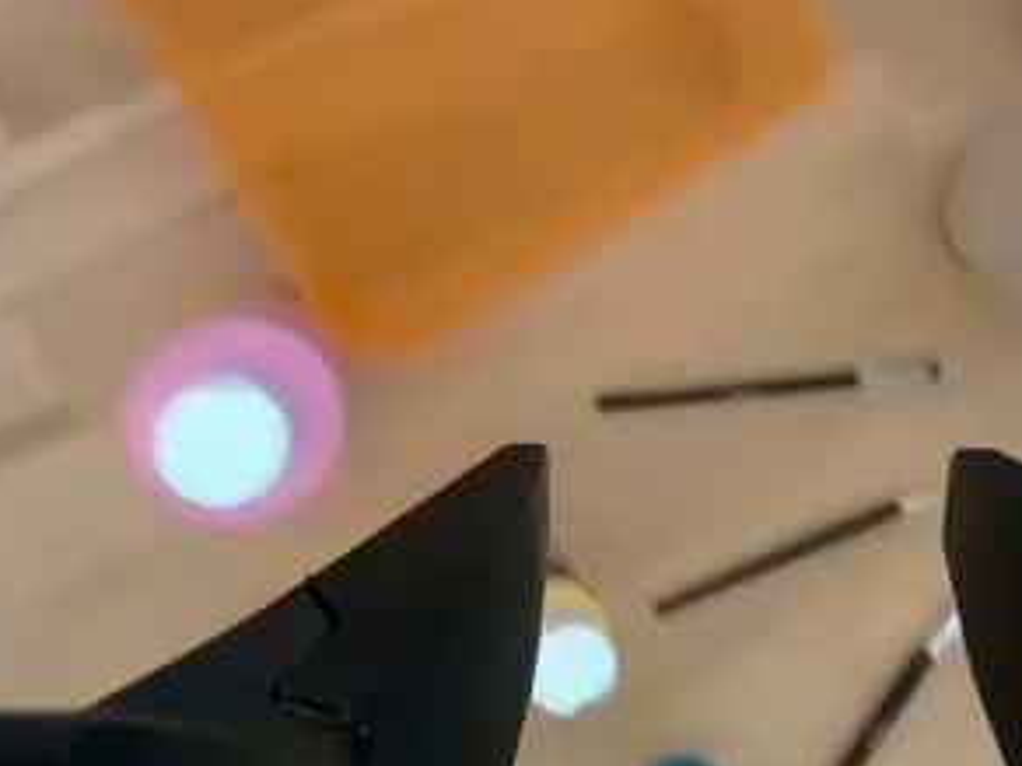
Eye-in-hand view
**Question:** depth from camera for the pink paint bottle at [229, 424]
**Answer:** About 237 mm

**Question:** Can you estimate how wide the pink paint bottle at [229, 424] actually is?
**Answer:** About 49 mm

